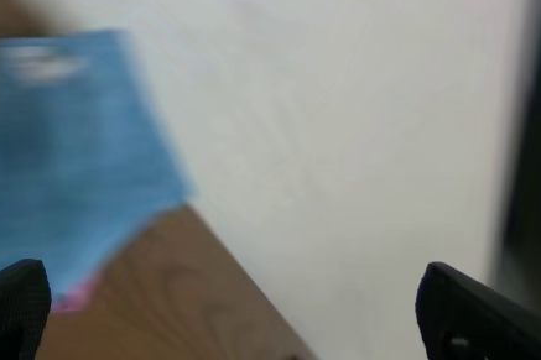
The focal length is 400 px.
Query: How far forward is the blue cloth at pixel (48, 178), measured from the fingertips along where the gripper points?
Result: About 0.096 metres.
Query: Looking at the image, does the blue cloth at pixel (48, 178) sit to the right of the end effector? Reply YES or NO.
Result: NO
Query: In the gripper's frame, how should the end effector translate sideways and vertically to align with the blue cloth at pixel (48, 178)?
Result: 0.087 metres left, 0.032 metres down.
